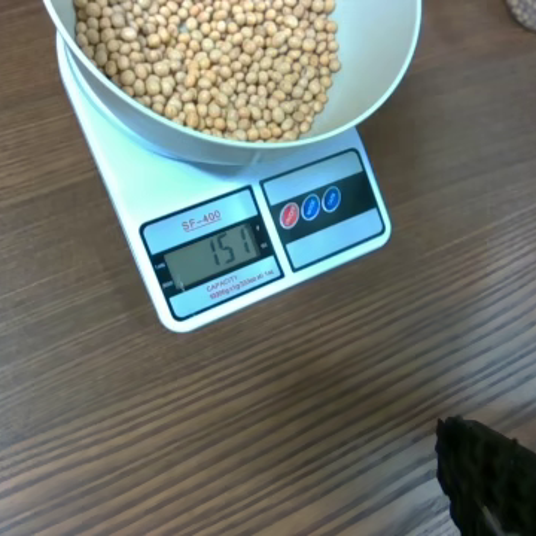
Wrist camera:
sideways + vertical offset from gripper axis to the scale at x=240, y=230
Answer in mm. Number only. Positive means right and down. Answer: 8, 26
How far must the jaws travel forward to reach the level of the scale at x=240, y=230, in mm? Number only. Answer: 179
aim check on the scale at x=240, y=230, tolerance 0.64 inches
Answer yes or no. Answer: no
